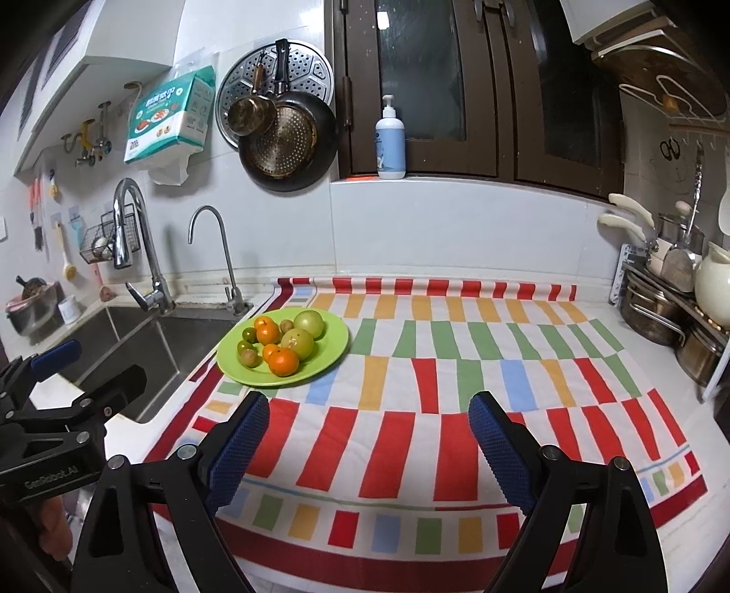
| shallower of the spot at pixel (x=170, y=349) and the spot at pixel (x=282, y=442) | spot at pixel (x=282, y=442) |
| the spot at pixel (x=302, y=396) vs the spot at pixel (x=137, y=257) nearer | spot at pixel (x=302, y=396) |
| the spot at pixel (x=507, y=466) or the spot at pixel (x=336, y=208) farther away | spot at pixel (x=336, y=208) |
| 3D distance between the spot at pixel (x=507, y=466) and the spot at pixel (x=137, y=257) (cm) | 107 |
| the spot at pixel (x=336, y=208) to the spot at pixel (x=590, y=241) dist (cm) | 61 |
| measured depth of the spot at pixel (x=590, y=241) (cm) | 51 |
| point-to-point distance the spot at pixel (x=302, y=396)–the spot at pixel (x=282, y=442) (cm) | 8 |
